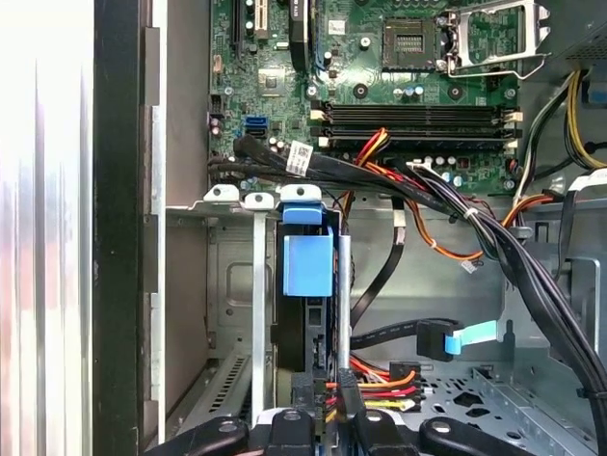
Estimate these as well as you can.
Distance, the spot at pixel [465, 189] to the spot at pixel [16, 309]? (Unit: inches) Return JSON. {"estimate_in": 15.4}
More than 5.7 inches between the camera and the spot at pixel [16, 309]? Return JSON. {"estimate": true}
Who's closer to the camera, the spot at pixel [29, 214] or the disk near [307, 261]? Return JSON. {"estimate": "disk near [307, 261]"}
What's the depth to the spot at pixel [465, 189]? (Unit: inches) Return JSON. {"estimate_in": 12.0}
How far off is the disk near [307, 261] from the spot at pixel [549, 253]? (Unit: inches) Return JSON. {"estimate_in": 7.2}
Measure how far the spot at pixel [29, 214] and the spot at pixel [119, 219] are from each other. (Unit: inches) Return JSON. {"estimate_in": 9.5}
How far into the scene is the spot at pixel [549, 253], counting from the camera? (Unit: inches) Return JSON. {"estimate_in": 9.9}
